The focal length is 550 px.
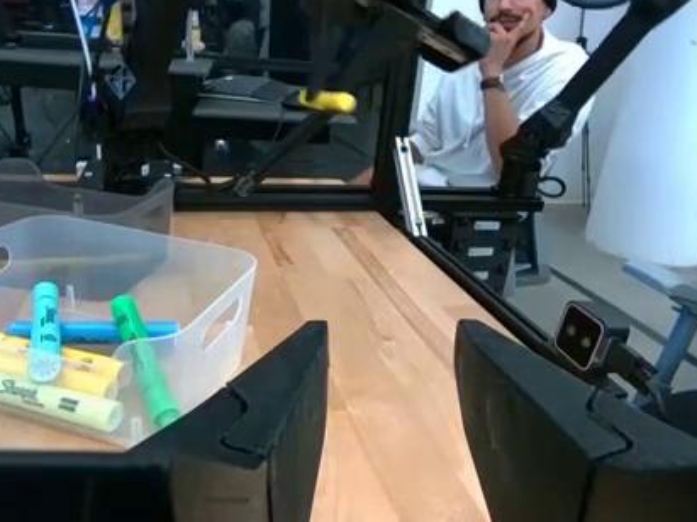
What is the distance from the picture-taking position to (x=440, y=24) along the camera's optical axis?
1.315 feet

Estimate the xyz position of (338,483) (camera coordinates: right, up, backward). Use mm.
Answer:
(-6, -130, -323)

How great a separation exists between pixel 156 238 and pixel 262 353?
12.4 centimetres

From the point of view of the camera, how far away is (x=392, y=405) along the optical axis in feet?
1.301

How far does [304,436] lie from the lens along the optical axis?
77mm

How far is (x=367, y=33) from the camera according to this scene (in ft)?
1.259

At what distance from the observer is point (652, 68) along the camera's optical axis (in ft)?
8.114

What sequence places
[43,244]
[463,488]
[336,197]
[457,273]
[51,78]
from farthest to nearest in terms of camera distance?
[51,78] > [336,197] > [457,273] > [43,244] > [463,488]

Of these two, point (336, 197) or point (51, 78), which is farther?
point (51, 78)

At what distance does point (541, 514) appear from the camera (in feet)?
0.248

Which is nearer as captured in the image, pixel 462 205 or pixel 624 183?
pixel 462 205

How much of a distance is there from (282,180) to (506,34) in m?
0.621

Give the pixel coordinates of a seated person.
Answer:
(502,58)

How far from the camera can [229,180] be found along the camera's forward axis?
0.789m

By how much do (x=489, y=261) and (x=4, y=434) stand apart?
0.749 metres

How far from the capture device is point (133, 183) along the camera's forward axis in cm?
70.9

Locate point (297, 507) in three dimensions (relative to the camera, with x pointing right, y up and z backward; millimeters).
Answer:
(-7, -34, -76)

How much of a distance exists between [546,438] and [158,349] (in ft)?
0.922
